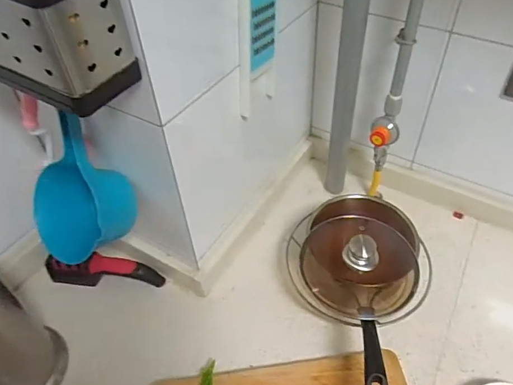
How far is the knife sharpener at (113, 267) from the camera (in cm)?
77.0
